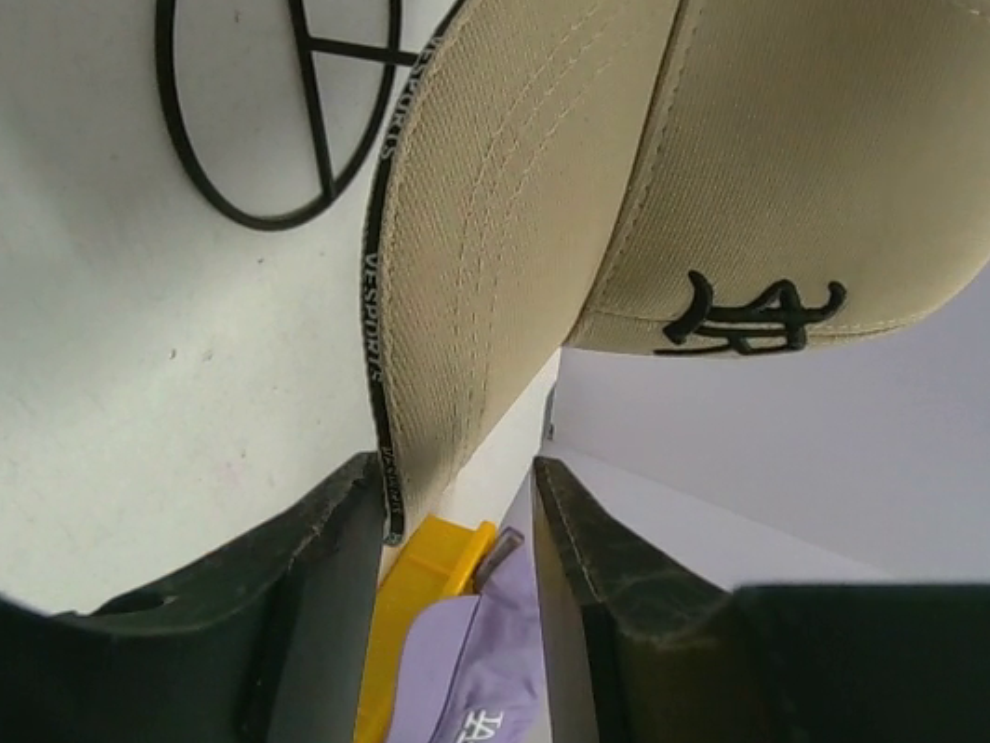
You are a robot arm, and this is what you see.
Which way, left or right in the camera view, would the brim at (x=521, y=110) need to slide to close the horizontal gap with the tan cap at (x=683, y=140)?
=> right
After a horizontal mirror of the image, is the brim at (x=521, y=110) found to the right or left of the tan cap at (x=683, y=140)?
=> right
